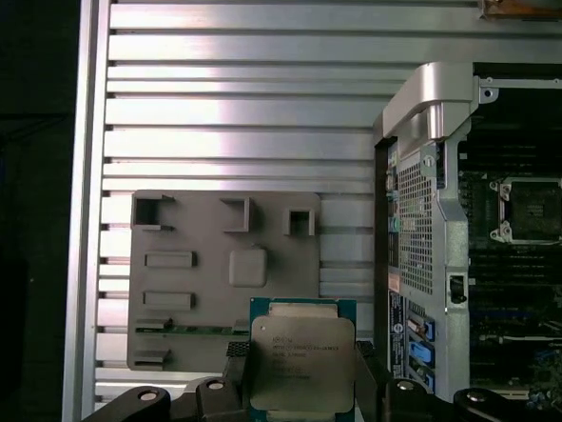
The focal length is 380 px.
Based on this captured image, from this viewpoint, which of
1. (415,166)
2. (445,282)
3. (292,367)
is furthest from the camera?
(415,166)

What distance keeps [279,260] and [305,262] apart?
0.101ft

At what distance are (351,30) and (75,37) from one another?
1.226m

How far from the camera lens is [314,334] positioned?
15.3cm

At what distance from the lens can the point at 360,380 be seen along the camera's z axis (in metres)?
0.138

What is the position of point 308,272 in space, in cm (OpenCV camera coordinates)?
(3.2, 7.1, 43.5)

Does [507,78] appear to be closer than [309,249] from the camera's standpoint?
Yes

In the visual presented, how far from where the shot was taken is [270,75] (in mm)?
454

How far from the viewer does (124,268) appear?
44.2 centimetres

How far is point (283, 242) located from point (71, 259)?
25.1 cm

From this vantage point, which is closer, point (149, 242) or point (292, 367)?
point (292, 367)

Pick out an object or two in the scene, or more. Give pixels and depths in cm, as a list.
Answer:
- cpu (302, 365): 15.2 cm
- grey fixture plate (216, 281): 43.3 cm

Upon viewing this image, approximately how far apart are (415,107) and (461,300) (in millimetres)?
150

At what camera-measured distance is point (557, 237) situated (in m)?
0.417

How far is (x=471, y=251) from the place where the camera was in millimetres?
418

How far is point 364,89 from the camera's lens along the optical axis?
452mm

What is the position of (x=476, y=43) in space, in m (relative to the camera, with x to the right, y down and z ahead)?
(0.238, -0.204, 0.454)

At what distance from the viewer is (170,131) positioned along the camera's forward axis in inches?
17.79
